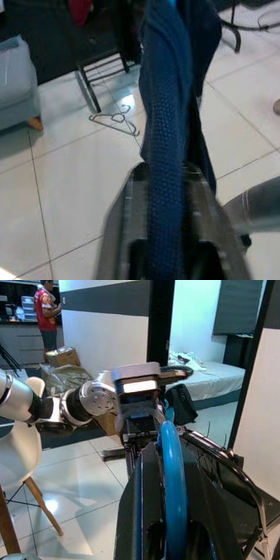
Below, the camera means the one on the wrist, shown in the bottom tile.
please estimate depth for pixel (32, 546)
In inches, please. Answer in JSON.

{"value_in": 44.8}

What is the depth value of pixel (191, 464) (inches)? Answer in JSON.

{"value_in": 3.3}

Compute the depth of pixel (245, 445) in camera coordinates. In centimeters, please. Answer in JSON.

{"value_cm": 105.3}

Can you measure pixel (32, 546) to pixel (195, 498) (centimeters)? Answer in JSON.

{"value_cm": 133.3}

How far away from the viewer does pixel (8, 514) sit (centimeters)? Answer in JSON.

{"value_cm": 77.1}

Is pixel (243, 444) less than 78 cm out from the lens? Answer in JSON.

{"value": false}

